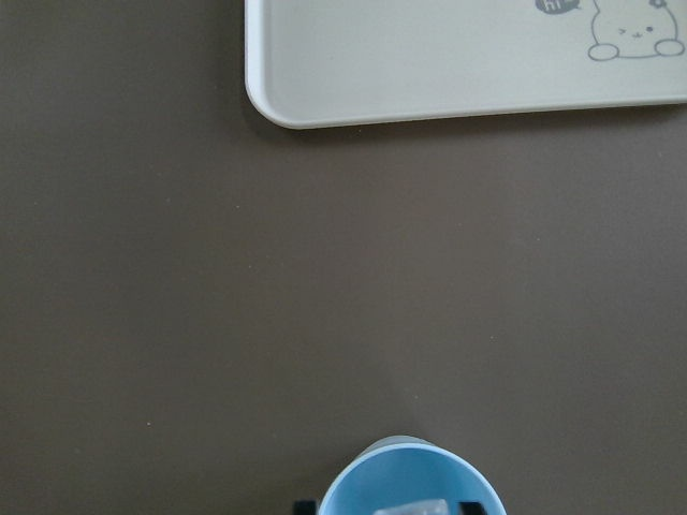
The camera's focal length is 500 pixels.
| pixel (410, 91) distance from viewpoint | 31 centimeters |
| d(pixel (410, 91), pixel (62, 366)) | 27 centimeters |
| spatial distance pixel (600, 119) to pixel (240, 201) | 23 centimeters |
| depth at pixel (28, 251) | 31 centimeters |
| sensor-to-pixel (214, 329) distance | 30 centimeters |
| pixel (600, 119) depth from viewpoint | 31 centimeters |
